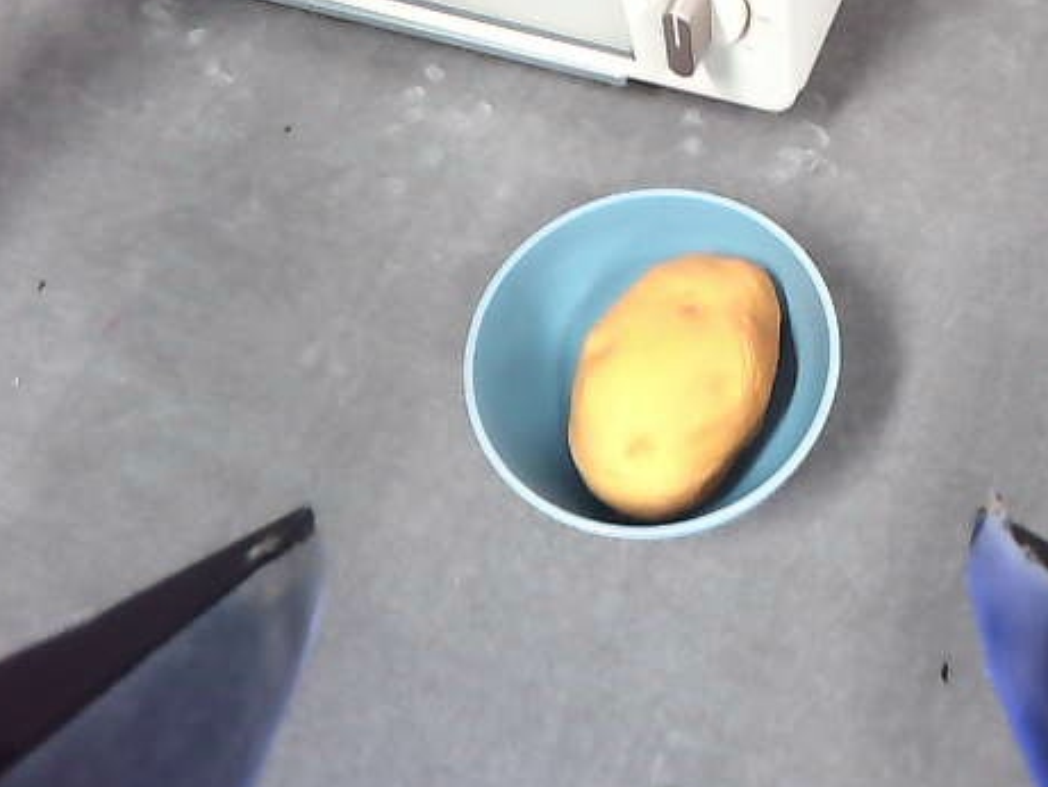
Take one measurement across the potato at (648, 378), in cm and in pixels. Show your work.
Physical size ≈ 6.4 cm
Endpoints: (578, 361), (768, 408)
Size in pixels = √((768 - 578)² + (408 - 361)²) = 196 px
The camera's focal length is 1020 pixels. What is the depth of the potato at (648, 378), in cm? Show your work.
Depth = focal length × physical size / size in pixels = 1020 × 6.4 / 196 = 33.3 cm
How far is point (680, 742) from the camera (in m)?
0.328
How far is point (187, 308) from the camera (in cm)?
42.6
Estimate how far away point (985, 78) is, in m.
0.416
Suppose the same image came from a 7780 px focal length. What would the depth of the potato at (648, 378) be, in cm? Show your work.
Depth = focal length × physical size / size in pixels = 7780 × 6.4 / 196 = 254.0 cm
